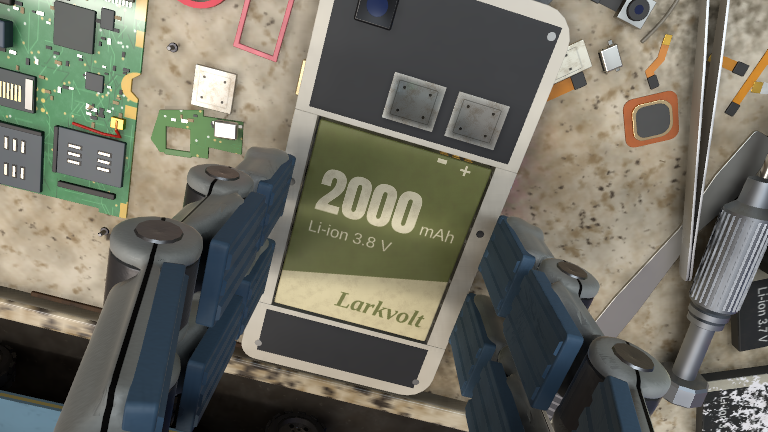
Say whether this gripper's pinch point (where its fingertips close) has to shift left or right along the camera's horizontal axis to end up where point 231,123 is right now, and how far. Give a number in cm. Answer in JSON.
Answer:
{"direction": "left", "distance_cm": 4.7}

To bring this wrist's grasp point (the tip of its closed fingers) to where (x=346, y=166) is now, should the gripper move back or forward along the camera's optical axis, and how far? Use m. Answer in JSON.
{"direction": "forward", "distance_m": 0.020}

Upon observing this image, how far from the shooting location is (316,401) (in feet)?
3.37

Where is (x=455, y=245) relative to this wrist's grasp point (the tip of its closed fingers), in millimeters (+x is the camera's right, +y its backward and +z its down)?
(26, -29, -9)

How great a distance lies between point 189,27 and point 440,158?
0.286ft

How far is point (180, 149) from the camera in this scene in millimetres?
177

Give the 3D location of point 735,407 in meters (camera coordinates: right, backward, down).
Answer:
(0.136, -0.205, 0.074)

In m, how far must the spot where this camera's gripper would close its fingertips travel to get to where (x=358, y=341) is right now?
0.05

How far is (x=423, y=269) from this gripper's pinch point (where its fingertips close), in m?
0.04

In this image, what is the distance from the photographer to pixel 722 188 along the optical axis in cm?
17.8

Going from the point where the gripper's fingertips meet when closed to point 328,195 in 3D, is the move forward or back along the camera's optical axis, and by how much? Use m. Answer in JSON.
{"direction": "forward", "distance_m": 0.023}

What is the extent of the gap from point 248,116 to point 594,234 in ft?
0.41

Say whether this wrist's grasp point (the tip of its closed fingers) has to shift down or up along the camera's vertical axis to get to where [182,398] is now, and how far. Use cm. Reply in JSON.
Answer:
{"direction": "down", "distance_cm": 1.9}

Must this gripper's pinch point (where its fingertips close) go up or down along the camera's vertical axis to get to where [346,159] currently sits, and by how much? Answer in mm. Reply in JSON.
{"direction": "up", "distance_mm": 37}

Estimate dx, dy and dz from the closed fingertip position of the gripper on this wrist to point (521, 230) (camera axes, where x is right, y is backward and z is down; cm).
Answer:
(4.1, -0.1, -1.5)

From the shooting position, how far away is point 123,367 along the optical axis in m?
0.06

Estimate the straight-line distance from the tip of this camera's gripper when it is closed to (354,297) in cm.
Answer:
4.0

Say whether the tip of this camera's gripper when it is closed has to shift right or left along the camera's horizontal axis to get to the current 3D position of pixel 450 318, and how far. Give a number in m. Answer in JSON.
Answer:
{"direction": "right", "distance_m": 0.026}

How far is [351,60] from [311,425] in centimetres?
97.1

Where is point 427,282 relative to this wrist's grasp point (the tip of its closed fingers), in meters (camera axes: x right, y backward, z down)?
(0.017, -0.035, 0.004)
